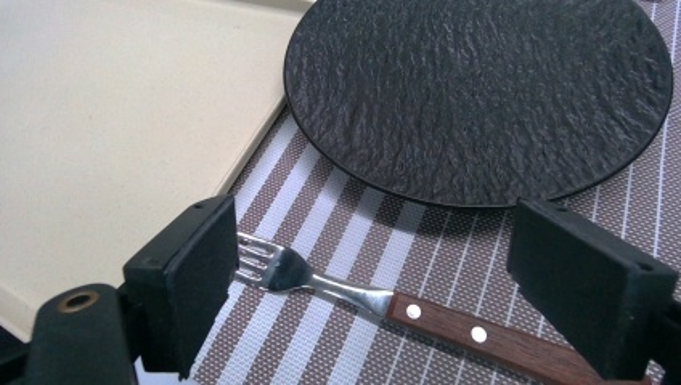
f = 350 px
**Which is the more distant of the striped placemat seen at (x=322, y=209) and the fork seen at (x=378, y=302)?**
The striped placemat

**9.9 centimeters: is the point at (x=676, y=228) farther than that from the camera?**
Yes

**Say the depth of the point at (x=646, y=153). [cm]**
Roughly 18.5 centimeters

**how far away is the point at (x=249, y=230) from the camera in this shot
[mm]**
Roughly 190 millimeters

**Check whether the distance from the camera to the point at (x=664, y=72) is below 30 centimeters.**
Yes

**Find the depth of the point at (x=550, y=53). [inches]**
Roughly 8.0 inches

